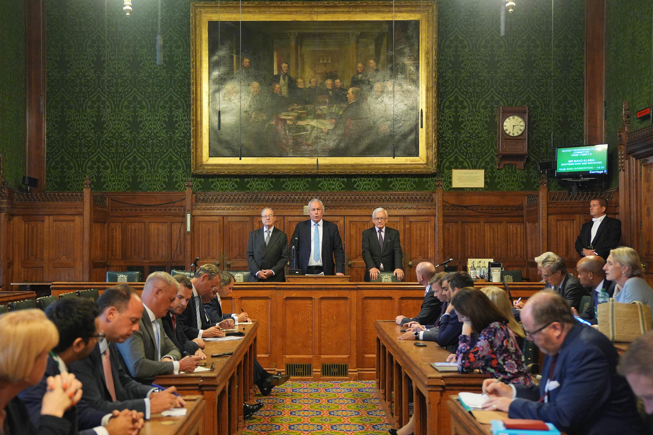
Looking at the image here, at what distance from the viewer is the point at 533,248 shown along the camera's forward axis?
9.59 metres

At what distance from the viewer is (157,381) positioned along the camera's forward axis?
11.0ft

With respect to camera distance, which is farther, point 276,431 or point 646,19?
point 646,19

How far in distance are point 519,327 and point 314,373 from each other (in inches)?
137

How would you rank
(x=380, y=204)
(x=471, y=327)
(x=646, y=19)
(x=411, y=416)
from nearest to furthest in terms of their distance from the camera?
(x=471, y=327) → (x=411, y=416) → (x=646, y=19) → (x=380, y=204)

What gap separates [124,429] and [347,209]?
7731mm

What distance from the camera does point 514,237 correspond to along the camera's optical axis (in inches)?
391

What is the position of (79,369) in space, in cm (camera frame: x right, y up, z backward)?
(-109, -67, -254)

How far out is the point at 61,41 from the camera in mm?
10109

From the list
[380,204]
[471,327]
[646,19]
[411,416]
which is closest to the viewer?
[471,327]

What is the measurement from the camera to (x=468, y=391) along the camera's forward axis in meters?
3.39

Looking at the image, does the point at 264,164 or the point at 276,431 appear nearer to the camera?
the point at 276,431

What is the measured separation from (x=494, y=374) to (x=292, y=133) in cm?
733

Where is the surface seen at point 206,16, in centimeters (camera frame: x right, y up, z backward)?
(-211, 355, -1011)

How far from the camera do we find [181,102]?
1017cm

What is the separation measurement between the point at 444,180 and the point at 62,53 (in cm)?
708

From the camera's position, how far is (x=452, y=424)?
2.84 meters

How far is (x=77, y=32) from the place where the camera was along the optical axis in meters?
10.1

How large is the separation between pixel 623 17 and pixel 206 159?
7138mm

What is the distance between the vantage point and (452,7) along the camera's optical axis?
401 inches

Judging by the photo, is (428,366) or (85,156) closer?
(428,366)

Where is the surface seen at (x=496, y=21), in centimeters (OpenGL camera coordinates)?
(300, 347, -1016)

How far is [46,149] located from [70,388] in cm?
923
